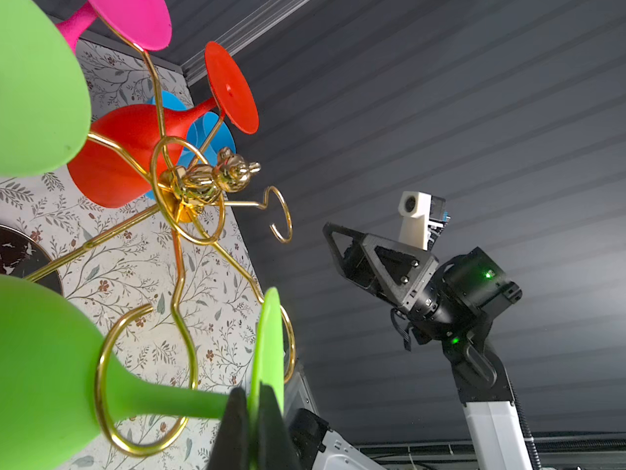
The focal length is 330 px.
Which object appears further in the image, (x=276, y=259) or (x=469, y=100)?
(x=276, y=259)

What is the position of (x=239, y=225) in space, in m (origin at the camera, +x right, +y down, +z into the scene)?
(-0.202, -0.024, 0.881)

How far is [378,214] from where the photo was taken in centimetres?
78.5

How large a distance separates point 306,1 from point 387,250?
60.8cm

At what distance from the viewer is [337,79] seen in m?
0.75

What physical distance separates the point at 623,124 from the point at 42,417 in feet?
2.79

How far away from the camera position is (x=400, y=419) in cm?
86.5

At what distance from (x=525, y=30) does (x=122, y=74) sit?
74.3 cm

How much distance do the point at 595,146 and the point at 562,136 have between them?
0.05m

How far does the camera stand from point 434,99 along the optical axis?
71.5 cm

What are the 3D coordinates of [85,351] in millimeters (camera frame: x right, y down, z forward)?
(-81, 39, 107)

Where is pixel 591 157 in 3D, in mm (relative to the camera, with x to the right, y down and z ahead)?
(474, -131, 678)

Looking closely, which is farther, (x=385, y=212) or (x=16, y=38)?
(x=385, y=212)

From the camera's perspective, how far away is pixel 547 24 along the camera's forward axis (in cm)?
65.3

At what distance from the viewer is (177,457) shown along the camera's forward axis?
0.47 m

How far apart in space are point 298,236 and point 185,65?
51.4 cm

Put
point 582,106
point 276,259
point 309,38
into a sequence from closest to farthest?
point 582,106, point 309,38, point 276,259

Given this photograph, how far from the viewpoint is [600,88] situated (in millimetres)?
656

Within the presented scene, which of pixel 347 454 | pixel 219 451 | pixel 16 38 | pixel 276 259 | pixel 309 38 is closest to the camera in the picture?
pixel 219 451

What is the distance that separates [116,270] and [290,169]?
48.1cm

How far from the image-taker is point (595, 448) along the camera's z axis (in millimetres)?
754

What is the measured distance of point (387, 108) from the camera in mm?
739

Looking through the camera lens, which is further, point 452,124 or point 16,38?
point 452,124
